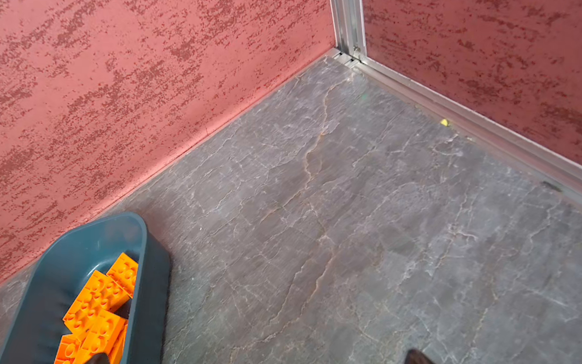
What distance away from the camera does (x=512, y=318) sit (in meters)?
0.234

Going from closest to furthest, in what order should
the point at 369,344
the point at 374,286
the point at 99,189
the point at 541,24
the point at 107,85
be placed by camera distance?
the point at 369,344, the point at 374,286, the point at 541,24, the point at 107,85, the point at 99,189

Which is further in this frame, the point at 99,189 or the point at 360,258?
the point at 99,189

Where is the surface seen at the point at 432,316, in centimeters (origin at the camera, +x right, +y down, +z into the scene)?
(11.1, 10.2, 24.7)

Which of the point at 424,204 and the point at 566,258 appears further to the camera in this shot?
the point at 424,204

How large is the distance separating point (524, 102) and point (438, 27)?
0.407 ft

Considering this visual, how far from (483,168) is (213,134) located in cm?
35.4

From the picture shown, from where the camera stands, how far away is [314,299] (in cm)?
27.6

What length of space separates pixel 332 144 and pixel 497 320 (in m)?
0.227

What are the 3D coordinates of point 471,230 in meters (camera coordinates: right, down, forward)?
(0.155, 0.041, 0.278)

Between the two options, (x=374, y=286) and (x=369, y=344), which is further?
(x=374, y=286)

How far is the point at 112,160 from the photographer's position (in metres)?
0.427

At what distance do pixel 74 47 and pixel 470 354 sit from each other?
1.586 ft

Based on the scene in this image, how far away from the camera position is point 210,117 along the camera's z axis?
18.97 inches

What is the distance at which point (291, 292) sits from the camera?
286 millimetres

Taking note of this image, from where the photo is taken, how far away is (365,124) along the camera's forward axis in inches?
15.10

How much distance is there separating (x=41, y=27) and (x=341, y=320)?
425 millimetres

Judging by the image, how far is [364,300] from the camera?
0.871ft

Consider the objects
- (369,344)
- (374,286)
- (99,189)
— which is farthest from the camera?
(99,189)

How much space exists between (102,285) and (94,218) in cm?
14.2

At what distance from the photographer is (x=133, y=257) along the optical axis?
35.5 centimetres

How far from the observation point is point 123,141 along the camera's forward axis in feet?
1.381

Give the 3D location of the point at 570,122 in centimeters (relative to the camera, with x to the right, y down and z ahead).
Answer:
(26.5, -5.2, 32.6)
